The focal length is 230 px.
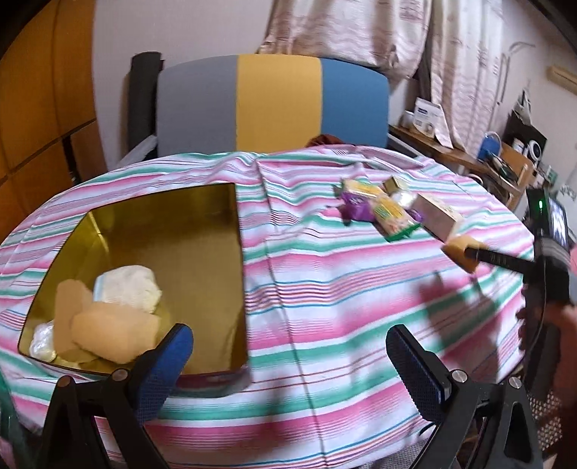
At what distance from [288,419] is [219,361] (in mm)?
82

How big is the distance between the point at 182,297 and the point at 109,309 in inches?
3.56

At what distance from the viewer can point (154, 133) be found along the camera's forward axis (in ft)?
2.937

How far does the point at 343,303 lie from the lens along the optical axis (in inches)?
9.47

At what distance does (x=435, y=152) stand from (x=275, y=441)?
1293mm

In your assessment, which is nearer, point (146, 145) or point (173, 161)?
point (173, 161)

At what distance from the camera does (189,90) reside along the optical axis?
80.9 cm

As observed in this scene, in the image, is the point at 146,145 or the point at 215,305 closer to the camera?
the point at 215,305

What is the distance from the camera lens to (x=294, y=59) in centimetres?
83.5

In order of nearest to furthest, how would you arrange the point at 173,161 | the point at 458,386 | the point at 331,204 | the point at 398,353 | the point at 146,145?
the point at 458,386 < the point at 398,353 < the point at 331,204 < the point at 173,161 < the point at 146,145

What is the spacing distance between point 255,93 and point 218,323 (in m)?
0.962

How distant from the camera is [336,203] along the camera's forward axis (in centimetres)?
40.3

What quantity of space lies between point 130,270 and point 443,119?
63.38 inches

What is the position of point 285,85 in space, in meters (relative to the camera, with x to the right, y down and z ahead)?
(-0.015, -0.663, 0.871)

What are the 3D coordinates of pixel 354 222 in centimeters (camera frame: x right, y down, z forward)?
(10.5, -2.0, 36.2)

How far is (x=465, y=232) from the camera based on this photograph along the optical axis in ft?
1.270

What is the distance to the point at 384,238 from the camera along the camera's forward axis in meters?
0.338

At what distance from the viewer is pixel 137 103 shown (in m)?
0.820

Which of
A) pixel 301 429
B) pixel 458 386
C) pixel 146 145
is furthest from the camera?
pixel 146 145

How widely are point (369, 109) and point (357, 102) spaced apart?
0.240 ft

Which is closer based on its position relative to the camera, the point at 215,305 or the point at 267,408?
the point at 267,408

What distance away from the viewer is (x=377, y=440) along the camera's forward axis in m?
0.126

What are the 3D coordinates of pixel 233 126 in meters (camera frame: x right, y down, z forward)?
(-0.238, -0.472, 0.912)
